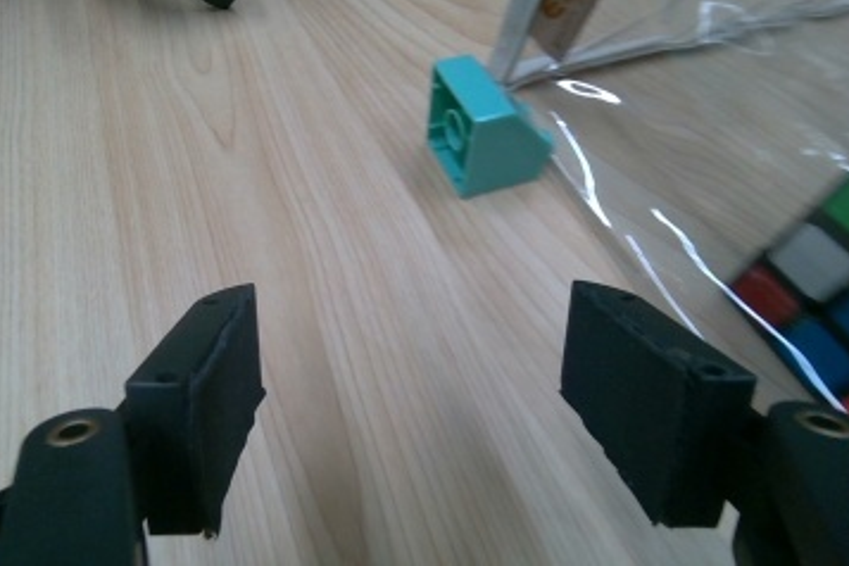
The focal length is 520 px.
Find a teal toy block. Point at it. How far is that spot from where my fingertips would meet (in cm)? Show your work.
Where the fingertips would meet: at (410, 311), depth ~ 11.2 cm
Teal toy block: at (491, 148), depth ~ 15.5 cm
Forward = object depth - fingertip depth = 15.5 - 11.2 = 4.3 cm
Right of the fingertips ~ 2.7 cm
Down from the fingertips ~ -4.6 cm
Total distance = sqrt(forward**2 + right**2 + down**2) = sqrt(4.3**2 + 2.7**2 + (-4.6)**2) = 6.9 cm
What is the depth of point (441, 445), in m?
0.13
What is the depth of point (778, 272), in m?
0.13
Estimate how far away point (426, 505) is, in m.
0.12
